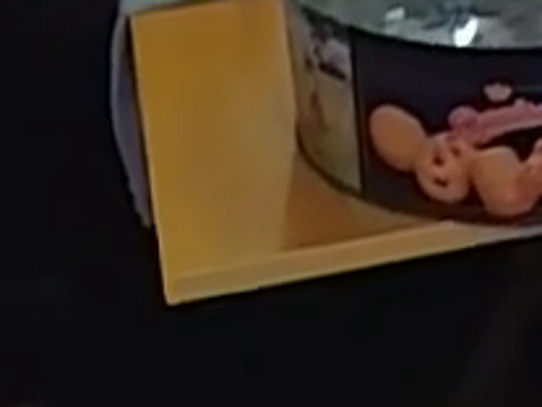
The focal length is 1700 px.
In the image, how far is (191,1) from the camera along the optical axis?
2.918 ft

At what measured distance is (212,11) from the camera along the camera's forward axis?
87.7 centimetres

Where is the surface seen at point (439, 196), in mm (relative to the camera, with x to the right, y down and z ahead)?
(64, -2, 649)

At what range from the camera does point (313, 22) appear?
0.660 meters

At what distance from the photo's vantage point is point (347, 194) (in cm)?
67.8

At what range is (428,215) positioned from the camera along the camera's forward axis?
651 mm

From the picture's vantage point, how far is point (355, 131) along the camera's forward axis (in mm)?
665

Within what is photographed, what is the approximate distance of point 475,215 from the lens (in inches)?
25.41

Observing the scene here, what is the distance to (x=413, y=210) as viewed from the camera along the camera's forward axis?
25.84 inches

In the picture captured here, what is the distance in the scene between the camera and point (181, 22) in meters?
0.879

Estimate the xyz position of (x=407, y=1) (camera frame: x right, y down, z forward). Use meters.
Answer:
(0.068, -0.100, 0.839)

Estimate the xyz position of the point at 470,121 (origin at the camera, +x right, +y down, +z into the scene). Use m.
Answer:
(0.074, -0.030, 0.628)
